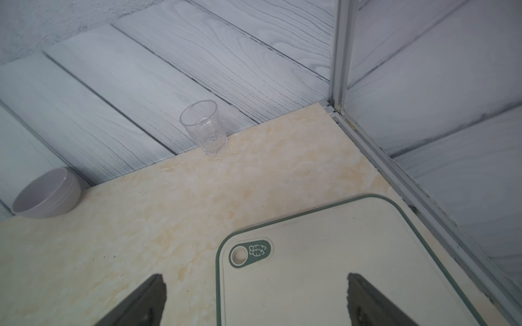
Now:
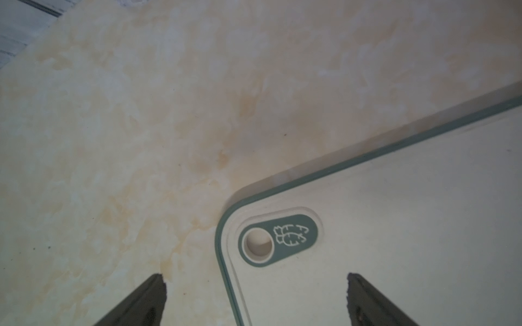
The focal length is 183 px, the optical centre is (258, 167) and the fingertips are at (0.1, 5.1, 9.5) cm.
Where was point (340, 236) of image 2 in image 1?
[282, 252]
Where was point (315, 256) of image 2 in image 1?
[268, 262]
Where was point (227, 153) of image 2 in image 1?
[234, 212]
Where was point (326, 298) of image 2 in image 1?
[271, 291]
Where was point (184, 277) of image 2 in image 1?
[191, 279]
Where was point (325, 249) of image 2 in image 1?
[274, 259]
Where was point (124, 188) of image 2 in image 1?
[176, 225]
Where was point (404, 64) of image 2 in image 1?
[313, 184]
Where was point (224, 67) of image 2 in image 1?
[241, 178]
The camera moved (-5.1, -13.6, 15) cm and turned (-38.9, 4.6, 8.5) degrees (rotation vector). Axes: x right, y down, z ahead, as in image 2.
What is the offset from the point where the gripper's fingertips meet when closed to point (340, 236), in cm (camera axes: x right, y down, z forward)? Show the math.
Match in image 1: (282, 252)
Lens distortion: small
With the camera's turn undone = (282, 252) rotated by (38.9, -4.6, -8.5) degrees = (268, 119)
Disparity in y = 119 - 236 = -117 px
Pixels from centre = 119 - 167 = -48 px
Depth = (focal length × move down - pixels from centre × move ahead) / disparity = (183 × (-13.6) - (-48) × 15) / (-117) = (-2488.8 - (-720)) / (-117) = -1768.8 / (-117) = 15.1 cm
Right of the camera ≈ 6.8 cm
Down from the camera ≈ 5.3 cm
Offset = (right, down, depth) - fingertips = (6.8, 5.3, 15.1) - (0.1, 5.1, 9.5) = (6.7, 0.2, 5.6) cm
Between the fingers? no
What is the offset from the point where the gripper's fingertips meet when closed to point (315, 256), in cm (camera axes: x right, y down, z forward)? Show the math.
Match in image 1: (268, 262)
Lens distortion: small
With the camera's turn undone = (268, 262) rotated by (38.9, -4.6, -8.5) degrees = (256, 129)
Disparity in y = 129 - 256 = -127 px
Pixels from centre = 129 - 167 = -38 px
Depth = (focal length × move down - pixels from centre × move ahead) / disparity = (183 × (-13.6) - (-38) × 15) / (-127) = (-2488.8 - (-570)) / (-127) = -1918.8 / (-127) = 15.1 cm
Right of the camera ≈ 4.7 cm
Down from the camera ≈ 6.8 cm
Offset = (right, down, depth) - fingertips = (4.7, 6.8, 15.1) - (0.1, 5.1, 9.5) = (4.6, 1.7, 5.6) cm
Between the fingers? no
